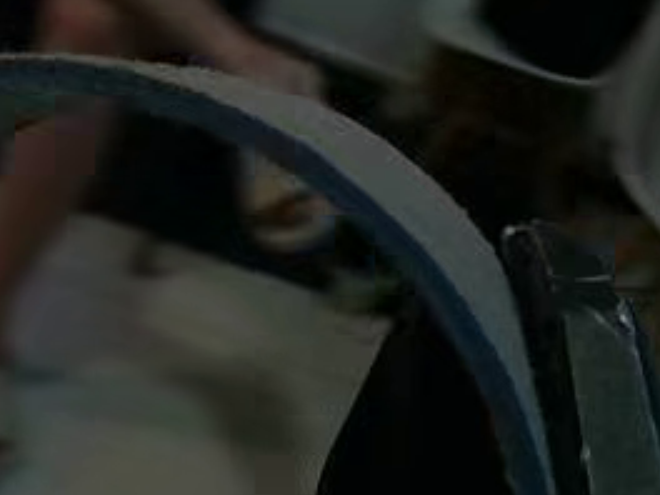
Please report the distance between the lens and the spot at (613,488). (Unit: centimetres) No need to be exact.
7 cm or so.
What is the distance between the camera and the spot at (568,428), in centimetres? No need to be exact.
Approximately 7 cm.
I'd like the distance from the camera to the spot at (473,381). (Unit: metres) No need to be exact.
It's 0.07 m away.
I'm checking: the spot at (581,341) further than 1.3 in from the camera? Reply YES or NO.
YES
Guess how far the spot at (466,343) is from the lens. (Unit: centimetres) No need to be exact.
Roughly 7 cm.
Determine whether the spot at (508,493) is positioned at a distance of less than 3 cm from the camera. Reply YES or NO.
NO
